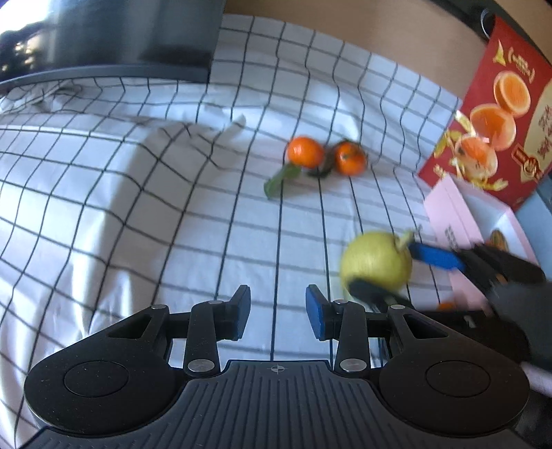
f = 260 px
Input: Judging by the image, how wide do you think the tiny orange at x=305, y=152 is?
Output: 4.6 centimetres
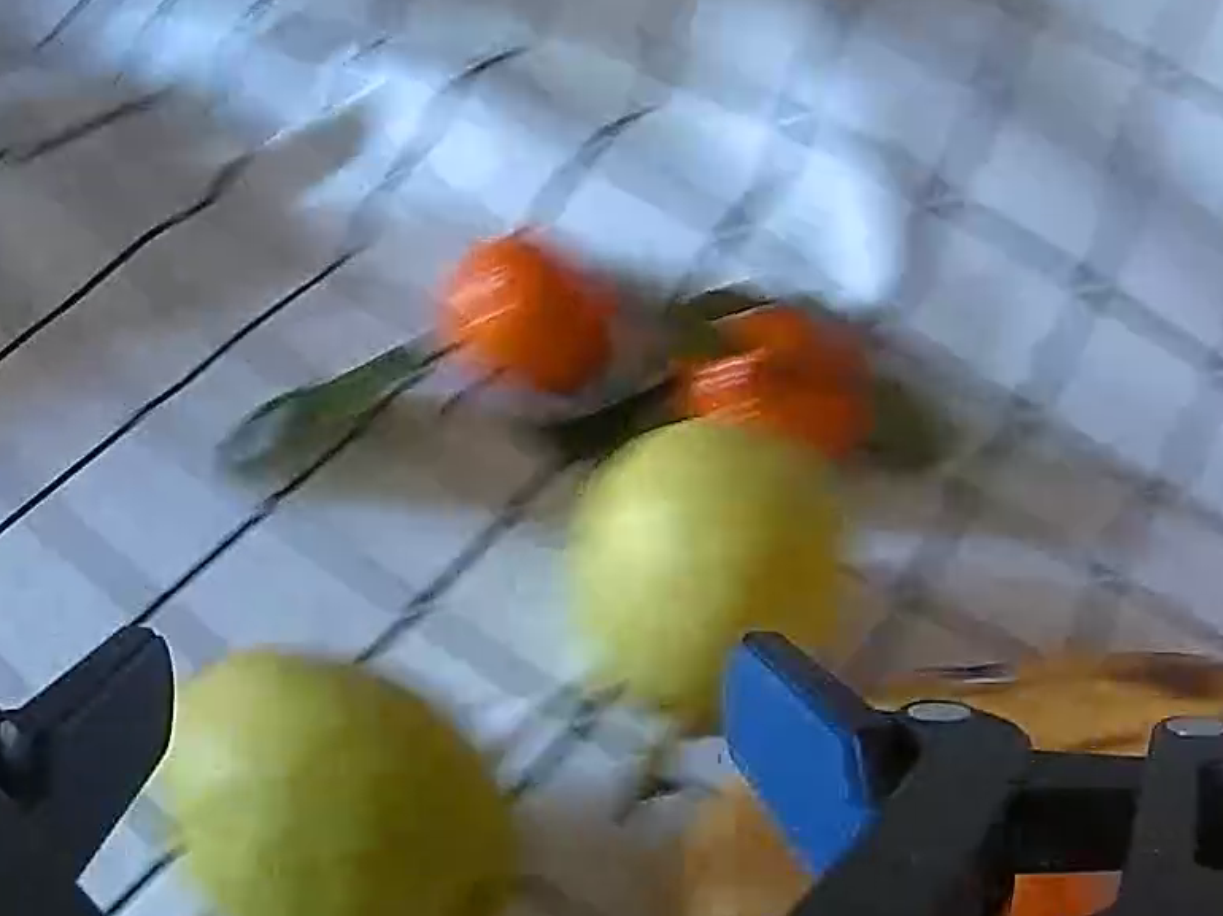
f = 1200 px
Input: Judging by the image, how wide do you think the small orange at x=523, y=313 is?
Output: 4.5 centimetres
